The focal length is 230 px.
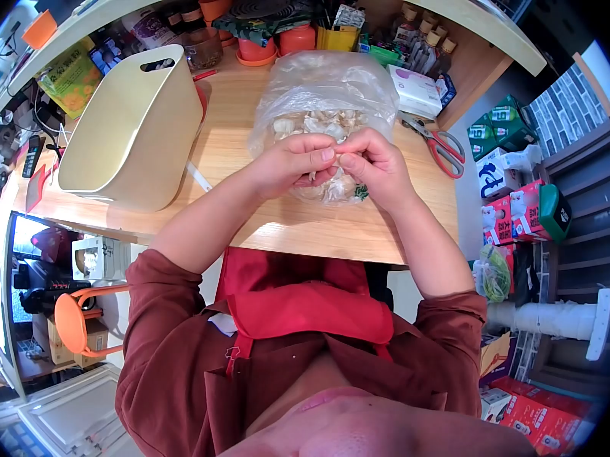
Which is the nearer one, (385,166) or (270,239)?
(385,166)

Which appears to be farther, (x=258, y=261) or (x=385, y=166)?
(x=258, y=261)

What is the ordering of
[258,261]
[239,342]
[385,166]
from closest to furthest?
[239,342] < [385,166] < [258,261]

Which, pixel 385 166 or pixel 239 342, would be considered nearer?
pixel 239 342

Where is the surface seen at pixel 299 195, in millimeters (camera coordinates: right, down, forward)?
(-8, -50, 351)

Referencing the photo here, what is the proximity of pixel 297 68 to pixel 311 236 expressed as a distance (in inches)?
10.95

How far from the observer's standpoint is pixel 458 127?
4.354 feet

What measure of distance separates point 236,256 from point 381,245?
367 mm

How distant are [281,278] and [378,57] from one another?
57.9cm

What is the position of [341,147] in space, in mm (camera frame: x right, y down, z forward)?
(40, -86, 237)

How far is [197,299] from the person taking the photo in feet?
0.946

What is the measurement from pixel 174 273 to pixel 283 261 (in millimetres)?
387

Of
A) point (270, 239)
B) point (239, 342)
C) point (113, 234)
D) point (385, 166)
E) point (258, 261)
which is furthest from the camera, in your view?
point (113, 234)

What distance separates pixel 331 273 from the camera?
2.051ft

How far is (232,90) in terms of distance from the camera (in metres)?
0.387

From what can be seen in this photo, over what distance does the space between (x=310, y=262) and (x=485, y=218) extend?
48.15 inches

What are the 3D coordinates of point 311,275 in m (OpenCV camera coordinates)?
(0.020, 0.135, 0.661)

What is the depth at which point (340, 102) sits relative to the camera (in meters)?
0.253

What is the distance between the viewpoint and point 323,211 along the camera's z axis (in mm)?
354

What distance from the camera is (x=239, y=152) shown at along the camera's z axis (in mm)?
364

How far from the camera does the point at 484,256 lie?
0.941 m

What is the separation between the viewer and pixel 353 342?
0.222 m

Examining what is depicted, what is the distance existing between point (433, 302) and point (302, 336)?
0.669ft
